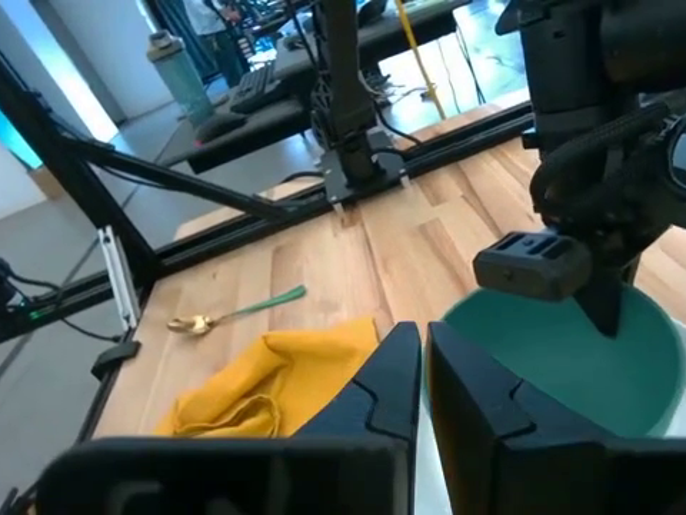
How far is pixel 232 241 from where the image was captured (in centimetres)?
71.4

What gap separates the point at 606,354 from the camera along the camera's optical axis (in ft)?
0.961

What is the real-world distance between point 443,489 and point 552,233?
0.181m

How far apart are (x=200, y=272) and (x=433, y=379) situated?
0.647 metres

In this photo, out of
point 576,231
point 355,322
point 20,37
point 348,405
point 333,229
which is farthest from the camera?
point 20,37

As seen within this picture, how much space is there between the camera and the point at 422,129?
31.26 inches

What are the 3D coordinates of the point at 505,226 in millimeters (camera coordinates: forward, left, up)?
(512, -185, 35)

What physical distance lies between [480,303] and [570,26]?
0.612 feet

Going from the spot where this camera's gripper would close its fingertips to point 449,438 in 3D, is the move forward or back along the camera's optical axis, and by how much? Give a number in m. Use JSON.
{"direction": "back", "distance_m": 0.028}

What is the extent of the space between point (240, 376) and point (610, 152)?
0.352m

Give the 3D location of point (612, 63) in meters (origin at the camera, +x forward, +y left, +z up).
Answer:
(0.206, -0.127, 0.091)

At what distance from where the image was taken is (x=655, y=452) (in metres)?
0.032

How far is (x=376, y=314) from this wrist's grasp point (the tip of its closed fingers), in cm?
37.1

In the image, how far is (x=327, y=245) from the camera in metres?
0.626

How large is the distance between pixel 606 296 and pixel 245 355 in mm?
318

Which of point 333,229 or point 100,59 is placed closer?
point 333,229

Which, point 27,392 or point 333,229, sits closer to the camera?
point 333,229

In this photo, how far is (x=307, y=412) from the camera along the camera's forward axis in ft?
1.308

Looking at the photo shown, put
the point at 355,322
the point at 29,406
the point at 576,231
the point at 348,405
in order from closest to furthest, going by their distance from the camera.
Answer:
1. the point at 348,405
2. the point at 576,231
3. the point at 355,322
4. the point at 29,406

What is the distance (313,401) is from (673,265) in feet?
1.107

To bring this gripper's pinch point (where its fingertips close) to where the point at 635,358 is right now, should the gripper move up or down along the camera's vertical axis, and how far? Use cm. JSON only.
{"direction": "down", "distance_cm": 4.3}

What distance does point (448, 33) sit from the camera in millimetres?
1003

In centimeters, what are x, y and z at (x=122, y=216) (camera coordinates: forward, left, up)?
(68.0, 31.1, 5.8)

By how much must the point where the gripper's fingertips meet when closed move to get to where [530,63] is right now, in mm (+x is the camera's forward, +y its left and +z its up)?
(141, -85, 127)

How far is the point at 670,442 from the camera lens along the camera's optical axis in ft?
0.108

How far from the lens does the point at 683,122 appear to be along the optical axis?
0.221 metres

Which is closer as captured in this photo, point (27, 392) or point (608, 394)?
point (608, 394)
